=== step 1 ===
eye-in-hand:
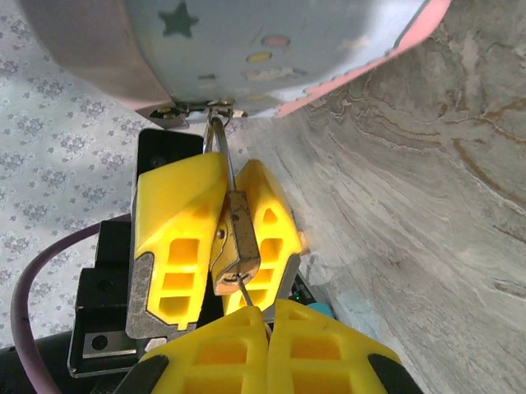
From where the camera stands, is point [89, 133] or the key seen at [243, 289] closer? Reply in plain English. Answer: For point [89, 133] versus the key seen at [243, 289], closer to the camera is the key seen at [243, 289].
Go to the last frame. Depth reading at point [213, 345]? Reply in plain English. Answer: From where the picture was taken, point [213, 345] is about 7 cm away.
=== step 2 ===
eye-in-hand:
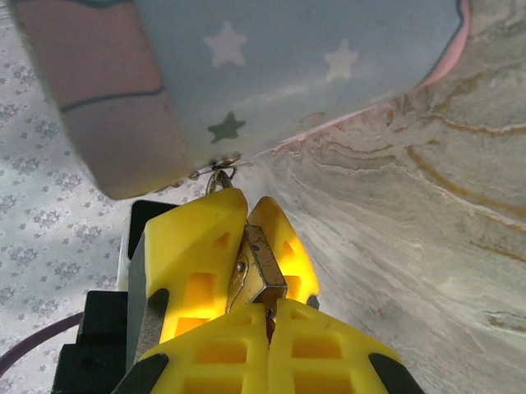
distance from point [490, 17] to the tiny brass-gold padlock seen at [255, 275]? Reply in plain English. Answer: The actual distance between point [490, 17] and the tiny brass-gold padlock seen at [255, 275] is close to 8 cm.
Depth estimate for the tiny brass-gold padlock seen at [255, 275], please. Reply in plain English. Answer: The tiny brass-gold padlock seen at [255, 275] lies at roughly 9 cm from the camera.
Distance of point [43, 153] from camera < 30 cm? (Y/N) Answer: N
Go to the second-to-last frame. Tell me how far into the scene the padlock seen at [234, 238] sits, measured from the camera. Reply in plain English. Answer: Looking through the camera, the padlock seen at [234, 238] is about 10 cm away.
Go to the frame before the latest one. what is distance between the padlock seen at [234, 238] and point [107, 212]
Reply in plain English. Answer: Going straight from the padlock seen at [234, 238] to point [107, 212] covers 72 cm.
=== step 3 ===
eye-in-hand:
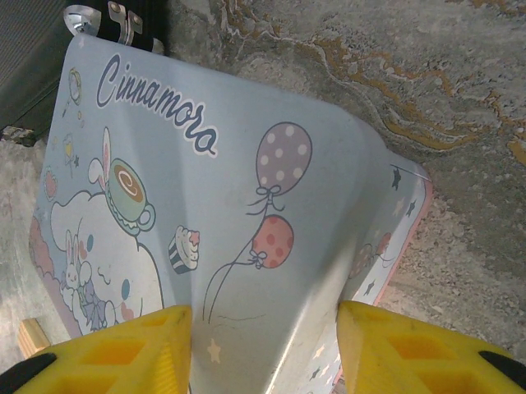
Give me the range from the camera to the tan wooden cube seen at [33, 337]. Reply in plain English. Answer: The tan wooden cube seen at [33, 337] appears at a camera distance of 36 cm.
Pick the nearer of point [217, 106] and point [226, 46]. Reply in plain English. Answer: Of point [217, 106] and point [226, 46], the lower depth value goes to point [217, 106].
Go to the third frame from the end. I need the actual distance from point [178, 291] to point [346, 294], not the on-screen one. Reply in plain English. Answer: The estimated distance from point [346, 294] to point [178, 291] is 21 cm.
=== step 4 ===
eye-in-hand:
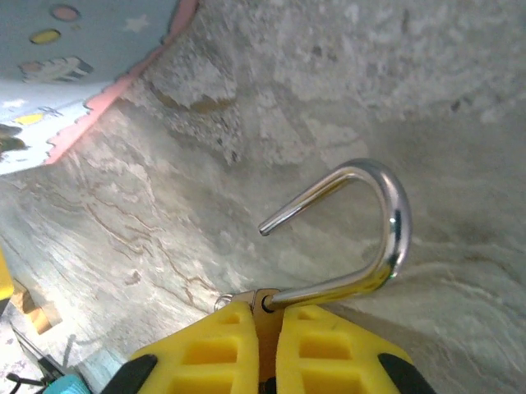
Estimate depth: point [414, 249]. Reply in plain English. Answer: The z-distance from the camera to point [414, 249] is 7 cm.
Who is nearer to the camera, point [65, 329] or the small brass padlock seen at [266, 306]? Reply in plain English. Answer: Depth-wise, of point [65, 329] and the small brass padlock seen at [266, 306], the nearer is the small brass padlock seen at [266, 306].
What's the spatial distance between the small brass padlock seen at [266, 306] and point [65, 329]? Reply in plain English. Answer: The distance of the small brass padlock seen at [266, 306] from point [65, 329] is about 35 cm.
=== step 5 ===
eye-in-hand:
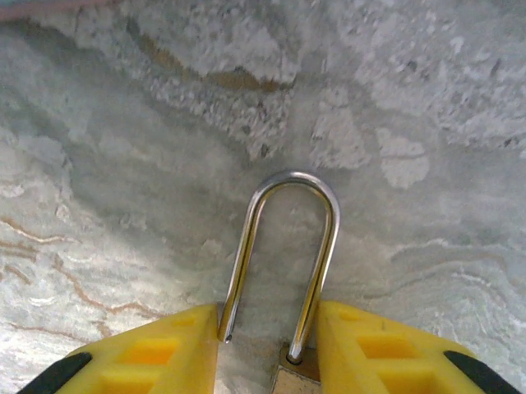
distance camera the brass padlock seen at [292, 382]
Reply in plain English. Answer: The z-distance from the camera to the brass padlock seen at [292, 382] is 10 cm.
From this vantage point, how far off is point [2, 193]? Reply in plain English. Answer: The depth of point [2, 193] is 9 cm.
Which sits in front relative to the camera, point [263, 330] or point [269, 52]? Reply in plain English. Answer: From the camera's viewpoint, the closer of point [263, 330] and point [269, 52] is point [269, 52].
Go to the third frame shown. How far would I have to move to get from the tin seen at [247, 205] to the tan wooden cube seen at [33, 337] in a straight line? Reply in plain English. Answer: The tan wooden cube seen at [33, 337] lies at a distance from the tin seen at [247, 205] of about 40 cm.
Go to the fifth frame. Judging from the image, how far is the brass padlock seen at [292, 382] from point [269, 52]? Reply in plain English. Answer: Measured point to point, the brass padlock seen at [292, 382] and point [269, 52] are 9 cm apart.
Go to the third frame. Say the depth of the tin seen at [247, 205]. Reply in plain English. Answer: The distance from the camera to the tin seen at [247, 205] is 8 cm.
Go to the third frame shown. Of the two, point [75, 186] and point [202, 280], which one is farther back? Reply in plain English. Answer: Checking point [75, 186] against point [202, 280], the farther from the camera turns out to be point [75, 186].
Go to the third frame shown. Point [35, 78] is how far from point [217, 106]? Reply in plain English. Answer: The Euclidean distance from point [217, 106] to point [35, 78] measures 23 cm.
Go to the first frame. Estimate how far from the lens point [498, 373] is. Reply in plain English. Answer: The distance from the camera to point [498, 373] is 12 cm.
